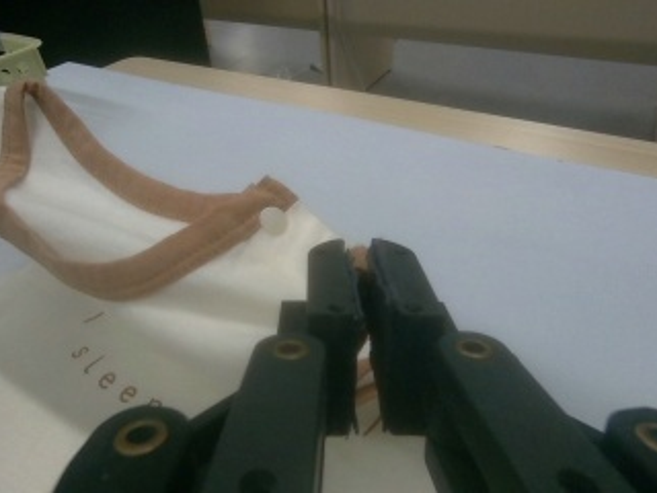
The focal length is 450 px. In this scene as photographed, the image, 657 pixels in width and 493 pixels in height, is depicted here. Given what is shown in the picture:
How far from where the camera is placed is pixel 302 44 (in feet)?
8.740

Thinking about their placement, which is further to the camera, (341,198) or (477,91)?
(477,91)

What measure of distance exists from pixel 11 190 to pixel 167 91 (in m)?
0.342

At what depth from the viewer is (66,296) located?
251mm

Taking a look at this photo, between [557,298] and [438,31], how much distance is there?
156.2cm

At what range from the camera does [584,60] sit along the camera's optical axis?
2.231 m

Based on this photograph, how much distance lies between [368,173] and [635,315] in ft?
0.611

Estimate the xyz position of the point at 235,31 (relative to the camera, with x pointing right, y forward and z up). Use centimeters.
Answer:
(-62.2, 294.8, 143.0)

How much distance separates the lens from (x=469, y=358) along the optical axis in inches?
2.60

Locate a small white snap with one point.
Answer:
[269,218]

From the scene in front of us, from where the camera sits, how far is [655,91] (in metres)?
1.933

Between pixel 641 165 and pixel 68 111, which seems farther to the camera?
pixel 641 165

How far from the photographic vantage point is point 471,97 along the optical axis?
1991mm

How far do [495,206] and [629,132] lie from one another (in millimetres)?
1764

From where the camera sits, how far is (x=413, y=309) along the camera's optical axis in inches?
3.08

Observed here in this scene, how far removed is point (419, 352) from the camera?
0.077m

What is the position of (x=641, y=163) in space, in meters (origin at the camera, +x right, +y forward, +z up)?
(0.249, 0.358, 0.066)

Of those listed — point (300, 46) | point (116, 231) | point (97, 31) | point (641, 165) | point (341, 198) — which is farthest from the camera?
point (300, 46)
